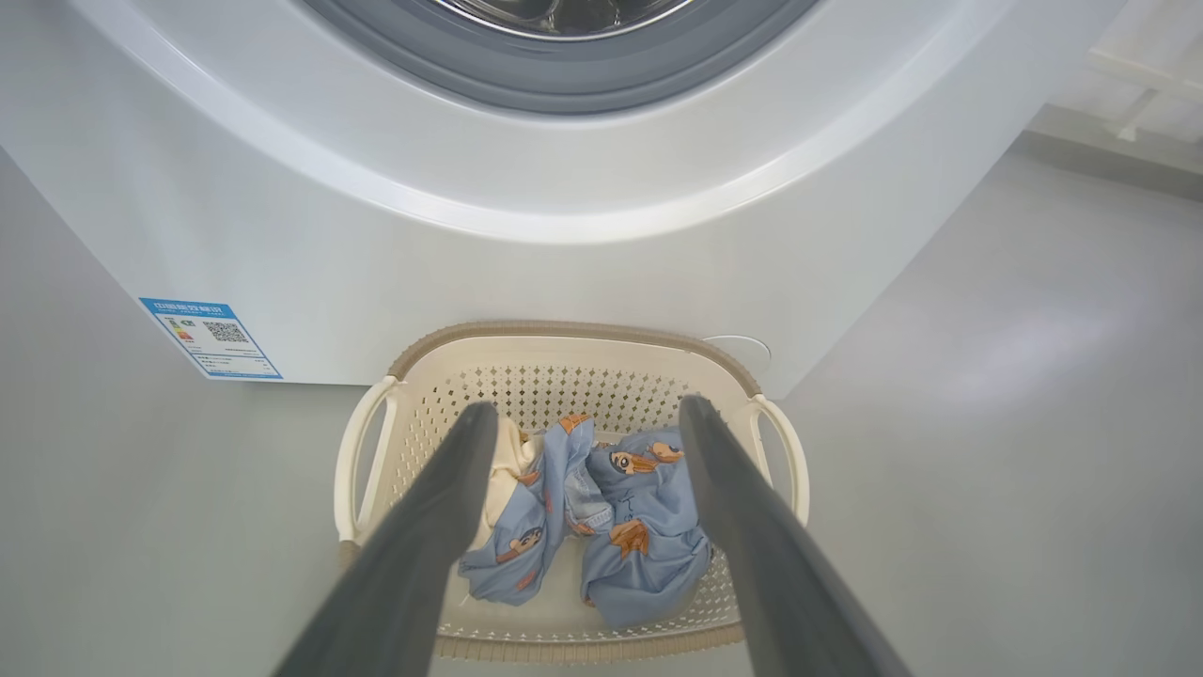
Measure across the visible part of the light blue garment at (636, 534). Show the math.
Real size ≈ 13.9 cm
Endpoints: (612, 446), (659, 619)
Size in pixels = √((659 − 612)² + (619 − 446)²) = 179 px
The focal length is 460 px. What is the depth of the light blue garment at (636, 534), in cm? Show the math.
Depth = focal length × real size ÷ size in pixels = 460 × 13.9 ÷ 179 = 35.7 cm
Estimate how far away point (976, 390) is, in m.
0.62
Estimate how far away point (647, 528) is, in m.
0.36
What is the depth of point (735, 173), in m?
0.30
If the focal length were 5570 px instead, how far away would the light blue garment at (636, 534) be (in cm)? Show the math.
Depth = focal length × real size ÷ size in pixels = 5570 × 13.9 ÷ 179 = 432.5 cm
